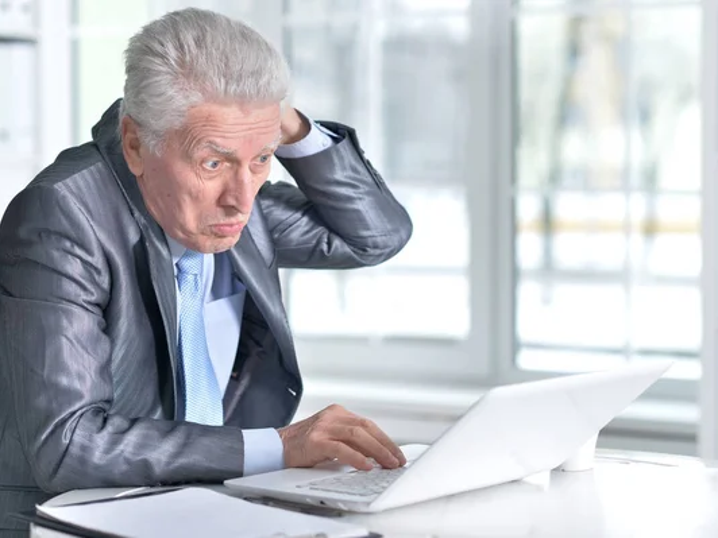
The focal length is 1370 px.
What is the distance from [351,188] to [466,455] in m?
0.89

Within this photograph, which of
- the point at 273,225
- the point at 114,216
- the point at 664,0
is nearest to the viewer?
the point at 114,216

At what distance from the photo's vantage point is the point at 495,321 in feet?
13.2

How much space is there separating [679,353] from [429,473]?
7.72 feet

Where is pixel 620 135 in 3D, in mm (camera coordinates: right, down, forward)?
(739, -378, 3876)

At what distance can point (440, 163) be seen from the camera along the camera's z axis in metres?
4.09

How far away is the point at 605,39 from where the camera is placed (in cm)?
387

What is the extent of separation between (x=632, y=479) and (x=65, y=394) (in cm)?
78

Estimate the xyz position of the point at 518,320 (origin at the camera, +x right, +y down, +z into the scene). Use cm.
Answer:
(47, 15, 405)

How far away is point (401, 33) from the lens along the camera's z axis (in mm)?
4066

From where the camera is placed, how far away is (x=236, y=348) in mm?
2272

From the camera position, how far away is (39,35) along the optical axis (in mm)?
4149

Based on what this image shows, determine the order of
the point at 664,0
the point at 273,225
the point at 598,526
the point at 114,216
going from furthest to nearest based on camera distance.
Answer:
the point at 664,0 → the point at 273,225 → the point at 114,216 → the point at 598,526

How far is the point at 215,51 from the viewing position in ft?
6.40

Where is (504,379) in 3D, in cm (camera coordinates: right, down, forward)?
(43, 33, 404)

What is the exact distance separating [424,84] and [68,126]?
1161 mm

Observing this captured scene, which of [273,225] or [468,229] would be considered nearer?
[273,225]

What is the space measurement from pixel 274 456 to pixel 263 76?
0.55 metres

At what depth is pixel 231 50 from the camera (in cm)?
196

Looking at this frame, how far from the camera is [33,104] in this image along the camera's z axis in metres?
4.17

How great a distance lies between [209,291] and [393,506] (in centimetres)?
68

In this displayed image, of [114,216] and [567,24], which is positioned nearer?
[114,216]
